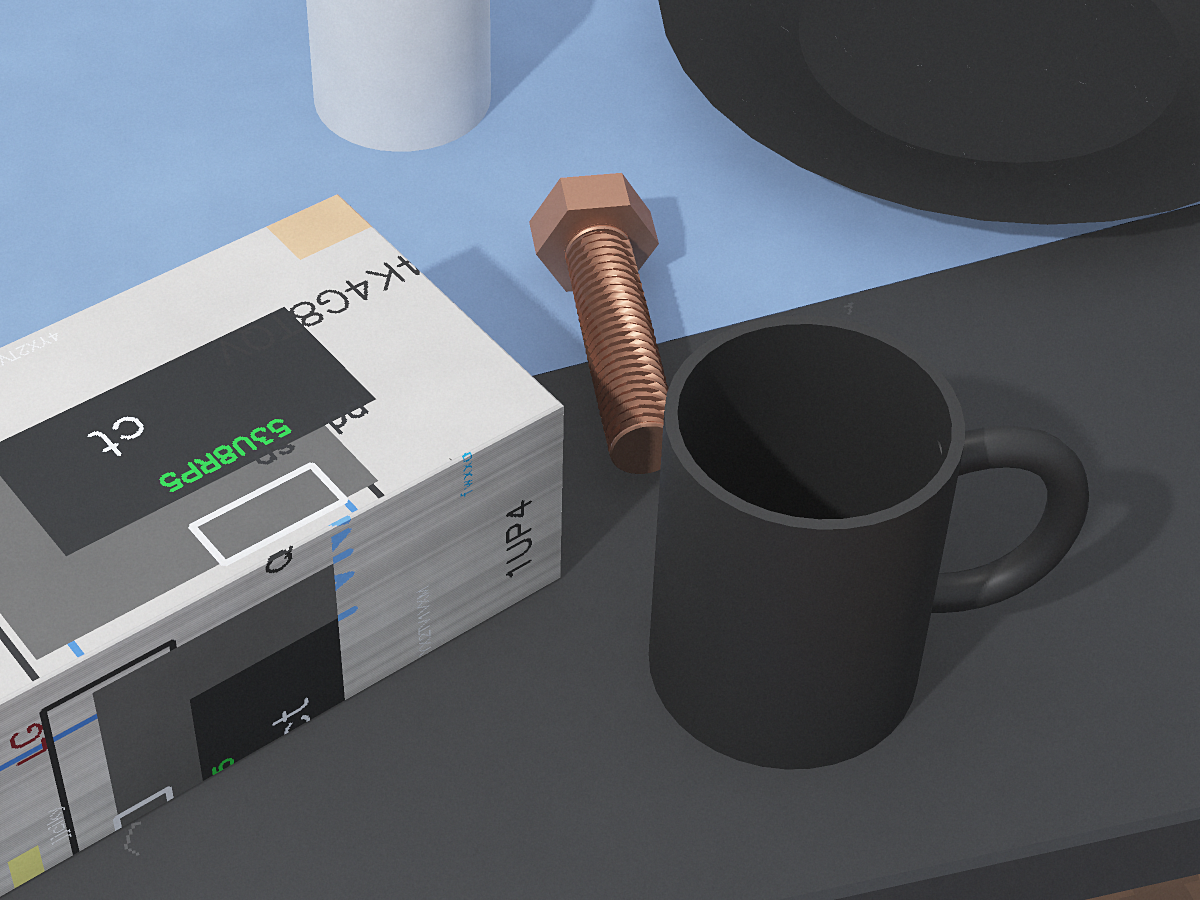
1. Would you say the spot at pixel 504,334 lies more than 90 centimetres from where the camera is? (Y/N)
N
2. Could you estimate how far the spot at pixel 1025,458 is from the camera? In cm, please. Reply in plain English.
Close to 54.9 centimetres.
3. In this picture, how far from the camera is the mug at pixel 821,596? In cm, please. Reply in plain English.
52.9 centimetres or so.
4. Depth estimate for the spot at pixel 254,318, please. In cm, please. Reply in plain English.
58.6 centimetres or so.
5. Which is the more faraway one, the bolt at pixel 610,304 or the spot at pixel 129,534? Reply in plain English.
The bolt at pixel 610,304 is further.
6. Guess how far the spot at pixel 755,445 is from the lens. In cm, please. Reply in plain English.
Somewhere near 58.5 centimetres.
